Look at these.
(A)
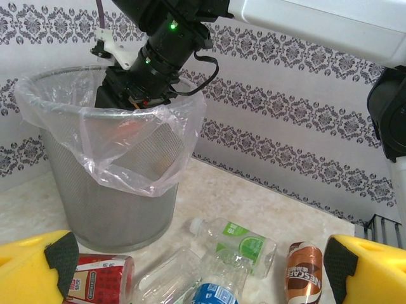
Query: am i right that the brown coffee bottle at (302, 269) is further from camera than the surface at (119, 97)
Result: Yes.
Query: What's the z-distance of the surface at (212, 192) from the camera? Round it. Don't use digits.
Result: Twenty-five inches.
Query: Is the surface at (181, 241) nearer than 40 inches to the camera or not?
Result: Yes.
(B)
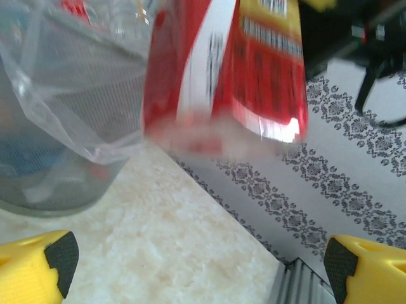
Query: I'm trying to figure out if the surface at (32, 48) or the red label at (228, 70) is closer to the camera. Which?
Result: The red label at (228, 70).
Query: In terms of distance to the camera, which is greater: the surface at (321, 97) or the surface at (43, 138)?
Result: The surface at (321, 97).
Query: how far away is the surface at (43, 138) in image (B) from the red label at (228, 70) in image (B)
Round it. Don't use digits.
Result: Ten inches.
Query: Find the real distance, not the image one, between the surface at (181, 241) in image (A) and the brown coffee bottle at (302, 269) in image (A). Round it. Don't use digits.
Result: Nine inches.
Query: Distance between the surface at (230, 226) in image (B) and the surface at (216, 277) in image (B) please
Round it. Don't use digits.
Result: Six inches.
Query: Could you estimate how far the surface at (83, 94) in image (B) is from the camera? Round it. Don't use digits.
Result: Nine inches.
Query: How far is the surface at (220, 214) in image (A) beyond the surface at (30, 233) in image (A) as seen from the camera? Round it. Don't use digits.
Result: Four inches.
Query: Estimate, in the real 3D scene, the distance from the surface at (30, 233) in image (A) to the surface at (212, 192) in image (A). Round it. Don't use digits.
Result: Fifteen inches.
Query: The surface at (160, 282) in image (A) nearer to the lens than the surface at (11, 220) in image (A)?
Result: Yes.
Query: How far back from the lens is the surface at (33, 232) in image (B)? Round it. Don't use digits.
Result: Thirteen inches.
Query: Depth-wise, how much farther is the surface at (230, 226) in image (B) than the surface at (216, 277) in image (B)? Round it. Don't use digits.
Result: Five inches.
